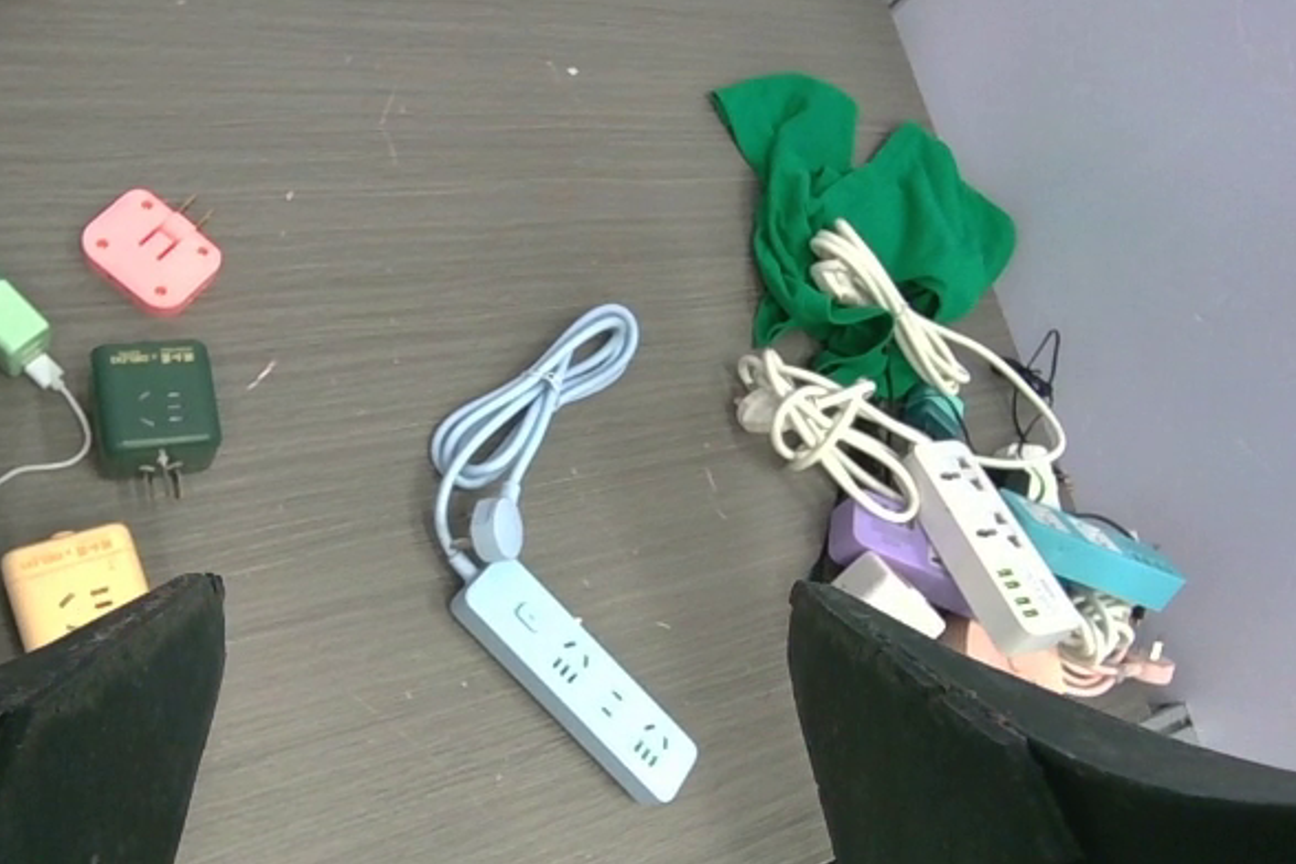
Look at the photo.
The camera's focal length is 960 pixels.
The socket strip seen at <503, 609> has a width of 4.8 cm.
Comparing the socket strip seen at <503, 609> and the dark green cube plug, the more distant object is the socket strip.
The estimated length of the socket strip seen at <503, 609> is 17.5 cm.
The real-world distance between the socket strip seen at <503, 609> and the dark green cube plug seen at <153, 380> is approximately 22.6 cm.
